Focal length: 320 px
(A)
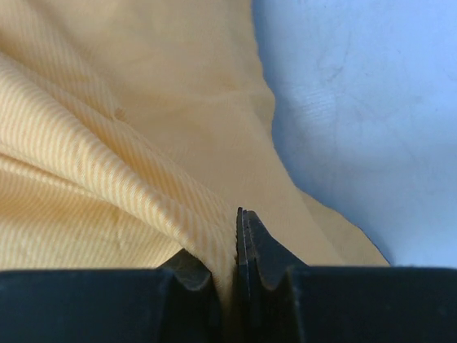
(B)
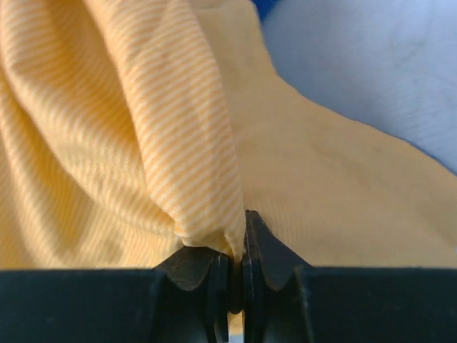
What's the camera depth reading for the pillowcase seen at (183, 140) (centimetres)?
10.2 cm
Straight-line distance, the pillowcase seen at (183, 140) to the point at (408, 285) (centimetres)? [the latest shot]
8.0 cm
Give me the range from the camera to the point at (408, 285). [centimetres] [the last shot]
3.2 cm
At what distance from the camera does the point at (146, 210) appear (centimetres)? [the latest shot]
12.2 cm
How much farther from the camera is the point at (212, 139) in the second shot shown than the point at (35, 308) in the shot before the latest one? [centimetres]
7.4 cm
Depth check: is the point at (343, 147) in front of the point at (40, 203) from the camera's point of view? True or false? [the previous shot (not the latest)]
false
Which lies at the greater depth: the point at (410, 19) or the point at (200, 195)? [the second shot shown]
the point at (410, 19)
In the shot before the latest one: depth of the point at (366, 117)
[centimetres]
29.7 cm
